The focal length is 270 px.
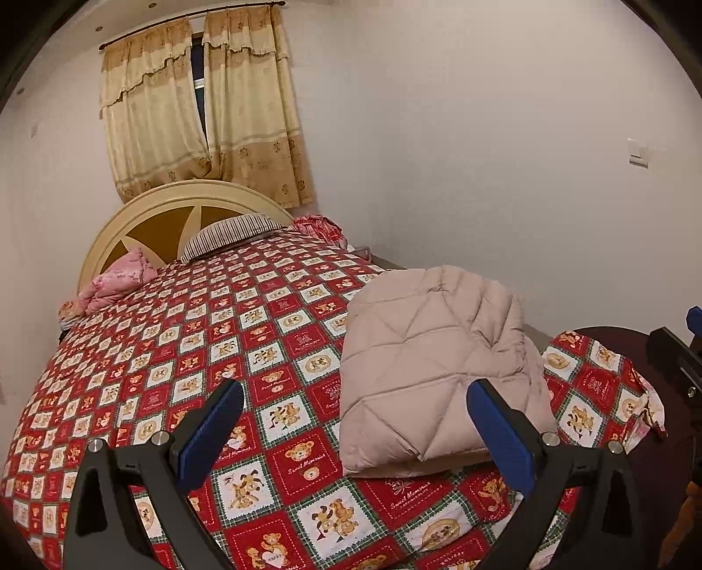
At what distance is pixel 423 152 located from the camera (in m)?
1.404

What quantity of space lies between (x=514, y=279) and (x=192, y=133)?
2.176m

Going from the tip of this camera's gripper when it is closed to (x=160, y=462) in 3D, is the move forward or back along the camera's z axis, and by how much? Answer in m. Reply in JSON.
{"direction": "back", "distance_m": 0.079}

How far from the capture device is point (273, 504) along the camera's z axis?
260 mm

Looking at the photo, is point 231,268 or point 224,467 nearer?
point 224,467

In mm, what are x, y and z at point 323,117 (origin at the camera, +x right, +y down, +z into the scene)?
(-230, -1442, 1752)

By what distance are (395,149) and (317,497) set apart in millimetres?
1856

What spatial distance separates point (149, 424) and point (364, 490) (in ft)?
1.423

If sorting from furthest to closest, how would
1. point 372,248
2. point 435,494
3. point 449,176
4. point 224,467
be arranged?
point 372,248
point 449,176
point 224,467
point 435,494

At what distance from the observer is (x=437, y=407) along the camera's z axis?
24.1 centimetres

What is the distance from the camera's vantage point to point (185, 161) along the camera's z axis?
1405mm

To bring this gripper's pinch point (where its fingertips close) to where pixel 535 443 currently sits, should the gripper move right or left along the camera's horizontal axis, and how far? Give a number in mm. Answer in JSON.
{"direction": "right", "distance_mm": 57}

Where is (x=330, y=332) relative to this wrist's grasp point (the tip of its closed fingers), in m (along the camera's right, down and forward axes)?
(-0.049, 0.033, 0.476)

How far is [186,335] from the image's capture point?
0.677 m

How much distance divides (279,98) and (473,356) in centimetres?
205.8

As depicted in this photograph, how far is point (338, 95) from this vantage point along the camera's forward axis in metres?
1.705

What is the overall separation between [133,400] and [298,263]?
0.781 metres

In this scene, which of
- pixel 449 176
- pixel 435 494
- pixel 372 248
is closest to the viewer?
pixel 435 494

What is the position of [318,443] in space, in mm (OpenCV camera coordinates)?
(-48, 202, 347)

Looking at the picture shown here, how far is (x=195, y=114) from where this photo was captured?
1.263m

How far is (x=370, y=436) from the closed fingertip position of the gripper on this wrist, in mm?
166

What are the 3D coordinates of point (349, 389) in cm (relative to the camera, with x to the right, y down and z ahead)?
(-0.3, 10.8, 32.2)

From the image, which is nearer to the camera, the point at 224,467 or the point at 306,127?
the point at 224,467

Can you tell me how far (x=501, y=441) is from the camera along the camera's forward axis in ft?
0.244

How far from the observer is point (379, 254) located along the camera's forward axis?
2.315m

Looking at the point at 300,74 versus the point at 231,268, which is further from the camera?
the point at 300,74

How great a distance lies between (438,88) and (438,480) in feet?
5.312
